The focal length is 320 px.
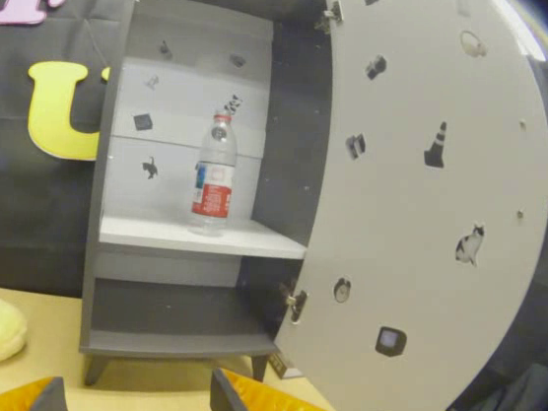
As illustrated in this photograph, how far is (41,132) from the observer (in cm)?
62.2

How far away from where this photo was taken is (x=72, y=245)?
702 mm

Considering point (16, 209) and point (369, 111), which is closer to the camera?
point (369, 111)

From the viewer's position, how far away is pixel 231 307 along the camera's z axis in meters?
0.68

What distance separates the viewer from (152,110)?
66.7cm

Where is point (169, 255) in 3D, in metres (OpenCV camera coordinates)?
(-0.243, 0.135, 0.698)

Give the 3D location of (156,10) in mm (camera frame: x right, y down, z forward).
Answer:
(-231, -581, 634)

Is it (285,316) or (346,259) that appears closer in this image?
(346,259)

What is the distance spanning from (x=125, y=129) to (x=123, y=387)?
0.64 metres

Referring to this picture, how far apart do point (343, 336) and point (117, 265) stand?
52.1 centimetres

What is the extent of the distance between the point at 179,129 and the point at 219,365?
632mm

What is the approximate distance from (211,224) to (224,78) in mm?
453

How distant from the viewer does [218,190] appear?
521 mm

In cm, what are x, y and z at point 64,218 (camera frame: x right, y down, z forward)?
(-53.5, 3.4, 68.0)

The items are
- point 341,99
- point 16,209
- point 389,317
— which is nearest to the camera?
point 389,317

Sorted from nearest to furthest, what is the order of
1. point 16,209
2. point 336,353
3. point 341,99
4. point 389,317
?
point 389,317 → point 336,353 → point 341,99 → point 16,209

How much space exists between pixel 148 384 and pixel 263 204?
52.4 cm

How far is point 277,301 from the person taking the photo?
604 mm

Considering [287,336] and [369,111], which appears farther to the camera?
[287,336]

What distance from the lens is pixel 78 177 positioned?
0.69 metres

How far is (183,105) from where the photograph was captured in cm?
70.1

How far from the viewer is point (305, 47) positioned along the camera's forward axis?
636mm

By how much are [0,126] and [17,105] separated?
8.1cm
